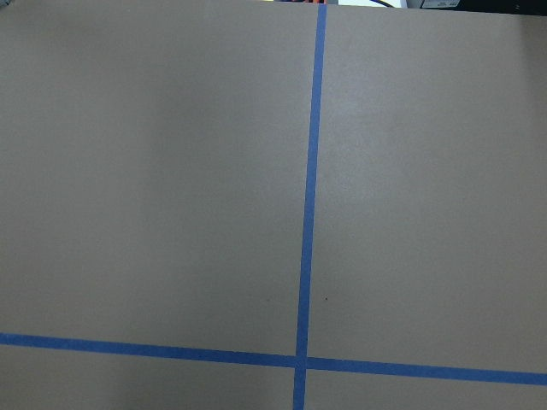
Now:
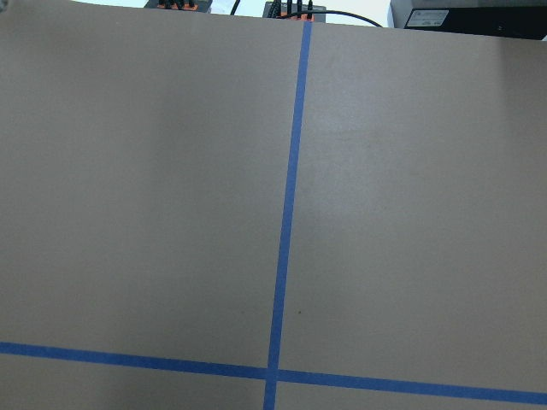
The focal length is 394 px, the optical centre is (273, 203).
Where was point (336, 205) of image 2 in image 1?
[359, 189]
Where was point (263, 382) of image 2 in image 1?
[292, 370]
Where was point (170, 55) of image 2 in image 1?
[183, 41]
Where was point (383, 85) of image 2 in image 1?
[402, 67]
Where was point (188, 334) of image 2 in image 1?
[213, 323]
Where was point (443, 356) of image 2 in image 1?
[475, 340]
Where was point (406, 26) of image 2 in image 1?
[421, 7]
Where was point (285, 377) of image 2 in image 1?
[314, 364]
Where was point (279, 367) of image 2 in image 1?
[308, 355]
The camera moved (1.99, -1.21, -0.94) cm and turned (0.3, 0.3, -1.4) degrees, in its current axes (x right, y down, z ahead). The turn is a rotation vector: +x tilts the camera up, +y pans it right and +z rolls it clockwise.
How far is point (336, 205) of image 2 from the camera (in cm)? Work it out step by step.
In image 1: (359, 189)
Lens distortion: small
Corrected for the turn = (359, 189) rotated by (-0.3, -0.3, 1.4) degrees = (357, 193)
Parallax in x = 357 - 336 = 21 px
Pixels from centre = 357 - 273 = 84 px
Depth = (focal length · move right - pixels from centre · move ahead) / parallax = (394 · 1.99 - 84 · (-0.94)) / 21 = (784.06 - (-78.96)) / 21 = 863.02 / 21 = 41.1 cm
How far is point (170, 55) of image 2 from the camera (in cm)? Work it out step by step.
In image 1: (183, 41)
Lens distortion: small
Corrected for the turn = (183, 41) rotated by (-0.3, -0.3, 1.4) degrees = (185, 41)
Parallax in x = 185 - 170 = 15 px
Pixels from centre = 185 - 273 = -88 px
Depth = (focal length · move right - pixels from centre · move ahead) / parallax = (394 · 1.99 - (-88) · (-0.94)) / 15 = (784.06 - 82.72) / 15 = 701.34 / 15 = 46.8 cm
